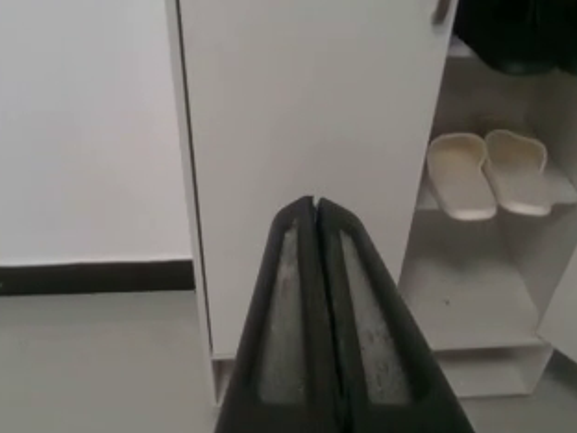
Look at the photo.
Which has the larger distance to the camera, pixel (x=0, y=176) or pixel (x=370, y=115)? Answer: pixel (x=0, y=176)
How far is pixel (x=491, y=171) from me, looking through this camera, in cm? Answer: 79.0 cm
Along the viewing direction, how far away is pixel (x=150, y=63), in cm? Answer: 81.3 cm
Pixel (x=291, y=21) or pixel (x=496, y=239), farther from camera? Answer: pixel (x=496, y=239)
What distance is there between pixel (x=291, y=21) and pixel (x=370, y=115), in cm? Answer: 12.3 cm
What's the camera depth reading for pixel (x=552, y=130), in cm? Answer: 84.4 cm
